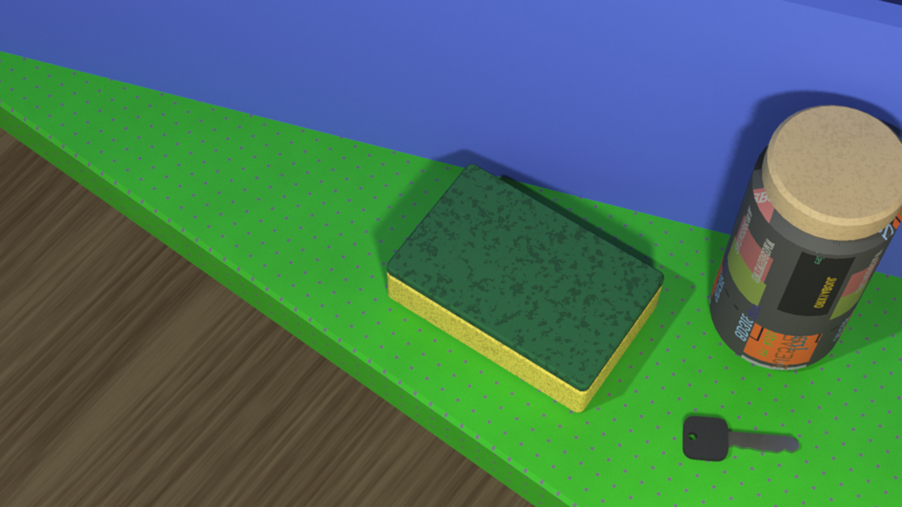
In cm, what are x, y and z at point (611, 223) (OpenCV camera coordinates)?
(7.7, -1.4, 73.0)

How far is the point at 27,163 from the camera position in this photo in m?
1.691

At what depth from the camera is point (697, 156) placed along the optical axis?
682mm

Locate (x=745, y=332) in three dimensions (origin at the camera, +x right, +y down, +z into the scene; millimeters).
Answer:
(129, 34, 671)

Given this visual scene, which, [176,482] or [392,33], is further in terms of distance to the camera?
[176,482]

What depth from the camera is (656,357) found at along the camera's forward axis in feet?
2.279

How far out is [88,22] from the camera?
730 mm

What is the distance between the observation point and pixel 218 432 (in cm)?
153.5

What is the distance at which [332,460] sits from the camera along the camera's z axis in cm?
152.2

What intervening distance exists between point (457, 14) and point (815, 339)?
8.22 inches

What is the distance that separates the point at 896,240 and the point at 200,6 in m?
0.333

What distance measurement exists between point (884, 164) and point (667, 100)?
102 mm

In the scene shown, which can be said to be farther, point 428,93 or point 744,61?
point 428,93

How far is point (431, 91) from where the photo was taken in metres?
0.698

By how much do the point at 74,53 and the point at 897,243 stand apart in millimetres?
406

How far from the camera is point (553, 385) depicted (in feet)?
2.200

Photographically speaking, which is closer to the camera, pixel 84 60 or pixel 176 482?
pixel 84 60
